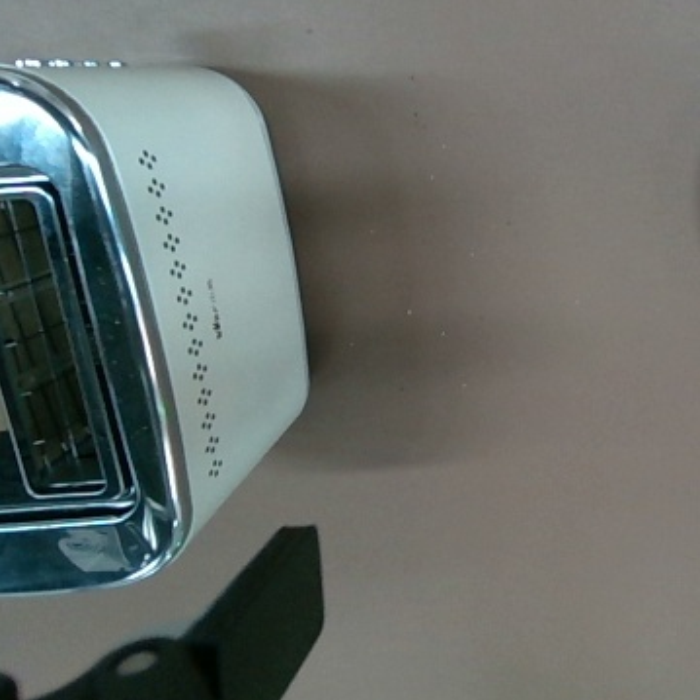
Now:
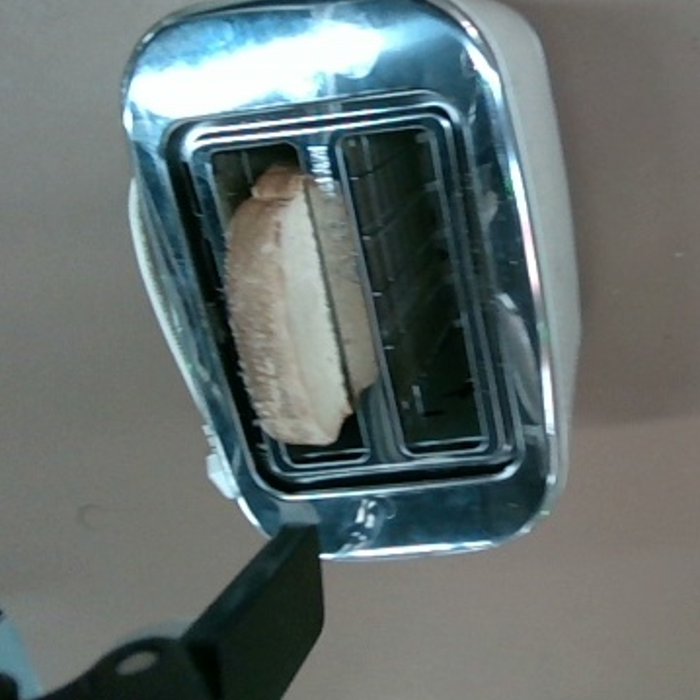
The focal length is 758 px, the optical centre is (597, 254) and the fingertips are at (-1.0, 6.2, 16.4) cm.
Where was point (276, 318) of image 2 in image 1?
out of view
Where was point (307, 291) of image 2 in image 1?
out of view
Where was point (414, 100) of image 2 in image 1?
[15, 174]
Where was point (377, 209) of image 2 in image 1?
[25, 267]
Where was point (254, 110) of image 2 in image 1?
out of view
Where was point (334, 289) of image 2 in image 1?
out of view
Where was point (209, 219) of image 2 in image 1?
out of view
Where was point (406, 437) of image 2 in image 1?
[33, 479]
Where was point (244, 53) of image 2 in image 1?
out of view
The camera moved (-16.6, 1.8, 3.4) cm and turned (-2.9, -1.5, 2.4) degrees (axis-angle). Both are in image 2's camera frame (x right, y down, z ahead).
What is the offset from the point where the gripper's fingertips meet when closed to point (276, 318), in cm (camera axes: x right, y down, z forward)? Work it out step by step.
Match in image 1: out of view, so can't triangulate
Estimated depth ~ 25.3 cm
Right of the camera = (x - centre x) * depth / focal length = (276 - 597) * 25.3 / 758 = -10.7 cm
Down from the camera = (y - centre y) * depth / focal length = (318 - 254) * 25.3 / 758 = 2.1 cm
Offset = (right, down, depth) - fingertips = (-10.7, 2.1, 25.3) - (-1.0, 6.2, 16.4) = (-9.7, -4.1, 8.9) cm
Between the fingers? no
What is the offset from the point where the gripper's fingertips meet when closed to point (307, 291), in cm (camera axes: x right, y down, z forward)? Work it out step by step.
Match in image 1: out of view, so can't triangulate
Estimated depth ~ 27.7 cm
Right of the camera = (x - centre x) * depth / focal length = (307 - 597) * 27.7 / 758 = -10.6 cm
Down from the camera = (y - centre y) * depth / focal length = (291 - 254) * 27.7 / 758 = 1.4 cm
Offset = (right, down, depth) - fingertips = (-10.6, 1.4, 27.7) - (-1.0, 6.2, 16.4) = (-9.6, -4.8, 11.3) cm
Between the fingers? no
